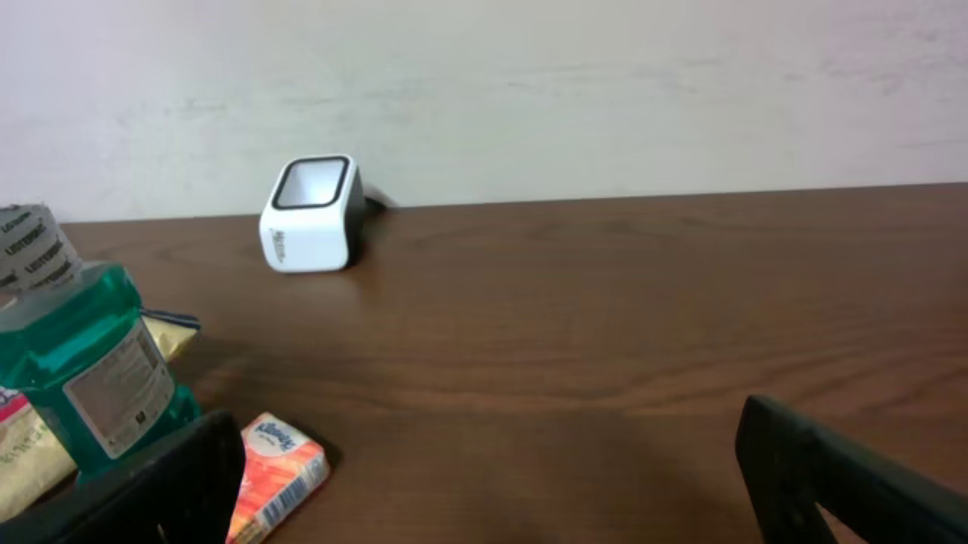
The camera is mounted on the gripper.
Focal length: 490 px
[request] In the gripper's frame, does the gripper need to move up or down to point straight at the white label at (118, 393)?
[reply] down
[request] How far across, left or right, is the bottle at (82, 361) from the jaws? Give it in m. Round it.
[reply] 0.20m to the left
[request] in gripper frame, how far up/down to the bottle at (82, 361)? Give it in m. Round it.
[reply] 0.07m down
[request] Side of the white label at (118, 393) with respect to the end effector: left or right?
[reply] left
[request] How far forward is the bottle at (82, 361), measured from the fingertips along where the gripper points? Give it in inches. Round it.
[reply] 5in
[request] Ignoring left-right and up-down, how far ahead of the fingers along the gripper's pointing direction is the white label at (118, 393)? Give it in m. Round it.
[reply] 0.14m
